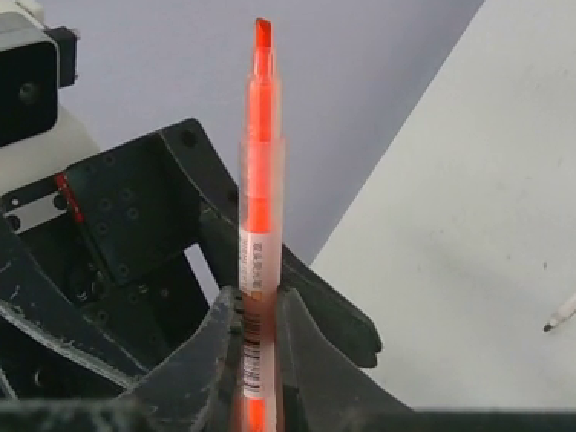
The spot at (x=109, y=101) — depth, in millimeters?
654 mm
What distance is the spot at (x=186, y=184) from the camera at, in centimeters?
23.4 cm
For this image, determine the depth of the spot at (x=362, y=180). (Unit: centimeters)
78.7 cm
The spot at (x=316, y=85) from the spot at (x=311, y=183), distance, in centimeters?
12.2 cm
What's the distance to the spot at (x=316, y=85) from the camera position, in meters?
0.728 m
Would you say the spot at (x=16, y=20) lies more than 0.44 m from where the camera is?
no
